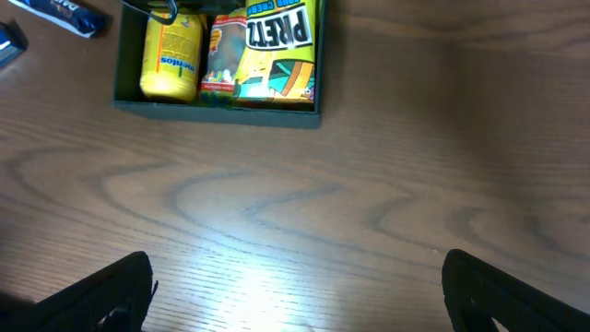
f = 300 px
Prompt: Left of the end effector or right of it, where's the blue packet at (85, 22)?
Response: Pretty sure it's left.

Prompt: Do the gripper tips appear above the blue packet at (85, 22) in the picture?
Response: No.

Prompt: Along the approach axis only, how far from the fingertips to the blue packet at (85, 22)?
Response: Estimated 30.7 cm.

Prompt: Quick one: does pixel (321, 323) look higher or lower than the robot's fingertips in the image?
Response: Pixel (321, 323) is lower in the image.

